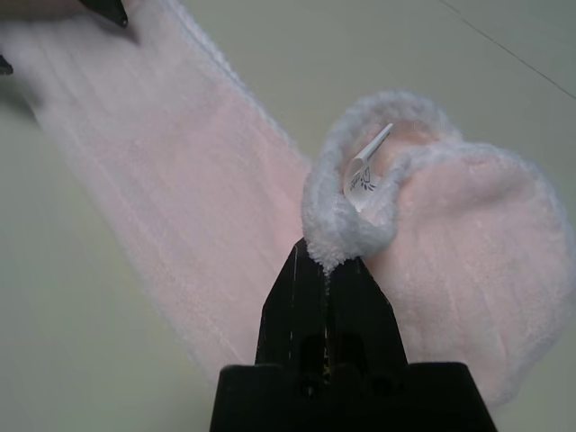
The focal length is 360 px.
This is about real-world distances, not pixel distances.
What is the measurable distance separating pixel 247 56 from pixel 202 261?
172mm

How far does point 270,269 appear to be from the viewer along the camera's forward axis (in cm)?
16.9

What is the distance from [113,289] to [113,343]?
2.4cm

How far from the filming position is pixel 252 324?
153 millimetres

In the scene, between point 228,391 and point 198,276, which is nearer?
point 228,391

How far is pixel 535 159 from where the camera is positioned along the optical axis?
0.891 ft

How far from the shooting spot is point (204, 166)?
0.643 ft

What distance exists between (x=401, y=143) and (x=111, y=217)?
0.14 meters

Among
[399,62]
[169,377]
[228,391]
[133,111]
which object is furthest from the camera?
[399,62]

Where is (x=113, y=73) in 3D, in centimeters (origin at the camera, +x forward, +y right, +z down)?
(22.4, -10.7, -9.1)

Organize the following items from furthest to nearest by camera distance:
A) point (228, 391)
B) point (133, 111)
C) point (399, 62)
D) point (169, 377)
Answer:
1. point (399, 62)
2. point (133, 111)
3. point (169, 377)
4. point (228, 391)

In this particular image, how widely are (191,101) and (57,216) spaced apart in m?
0.10

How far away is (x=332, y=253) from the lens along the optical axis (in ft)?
0.34

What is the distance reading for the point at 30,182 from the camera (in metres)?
0.18

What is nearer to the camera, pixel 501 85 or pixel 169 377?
pixel 169 377

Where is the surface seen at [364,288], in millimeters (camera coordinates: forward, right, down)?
(93, 21, 19)

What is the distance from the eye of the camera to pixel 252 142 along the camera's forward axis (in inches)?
8.41

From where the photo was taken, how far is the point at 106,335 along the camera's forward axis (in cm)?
14.8

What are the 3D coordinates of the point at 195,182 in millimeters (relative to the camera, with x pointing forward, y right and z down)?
(189, -46, -18)

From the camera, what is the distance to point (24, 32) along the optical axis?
228mm

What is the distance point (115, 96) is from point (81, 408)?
6.58 inches

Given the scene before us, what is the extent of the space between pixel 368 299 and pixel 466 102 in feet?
0.89

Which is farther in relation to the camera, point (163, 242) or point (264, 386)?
point (163, 242)
